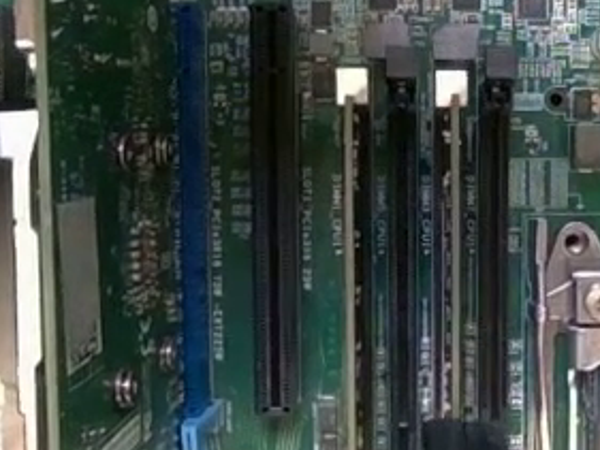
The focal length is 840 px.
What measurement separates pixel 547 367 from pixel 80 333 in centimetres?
10.3

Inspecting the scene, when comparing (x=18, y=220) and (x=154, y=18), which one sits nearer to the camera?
(x=18, y=220)

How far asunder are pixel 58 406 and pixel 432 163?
0.093 meters

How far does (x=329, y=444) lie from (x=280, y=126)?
74mm

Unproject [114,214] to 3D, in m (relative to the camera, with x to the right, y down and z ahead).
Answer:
(-0.031, -0.002, 0.148)

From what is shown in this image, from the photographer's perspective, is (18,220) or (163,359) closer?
(18,220)

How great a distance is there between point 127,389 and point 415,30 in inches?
3.80

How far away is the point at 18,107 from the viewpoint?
5.14 inches

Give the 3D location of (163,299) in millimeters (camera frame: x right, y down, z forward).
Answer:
(-27, 15, 174)

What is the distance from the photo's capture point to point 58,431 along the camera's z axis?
129 millimetres

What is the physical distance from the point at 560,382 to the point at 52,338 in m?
0.112

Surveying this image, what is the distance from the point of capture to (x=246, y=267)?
0.194m

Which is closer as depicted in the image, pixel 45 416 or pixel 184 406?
pixel 45 416

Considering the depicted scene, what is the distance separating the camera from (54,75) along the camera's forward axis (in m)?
0.126

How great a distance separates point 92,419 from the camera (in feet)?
0.463

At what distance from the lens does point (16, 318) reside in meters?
0.128

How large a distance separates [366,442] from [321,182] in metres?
0.060

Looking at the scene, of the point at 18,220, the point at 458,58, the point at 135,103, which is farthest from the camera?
the point at 458,58

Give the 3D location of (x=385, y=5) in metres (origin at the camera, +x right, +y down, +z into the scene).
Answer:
(0.019, -0.049, 0.184)

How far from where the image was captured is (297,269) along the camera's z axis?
192 mm

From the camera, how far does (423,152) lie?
0.604 feet

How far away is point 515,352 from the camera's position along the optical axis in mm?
187

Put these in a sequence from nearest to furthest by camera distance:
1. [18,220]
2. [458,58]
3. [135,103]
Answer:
[18,220] < [135,103] < [458,58]
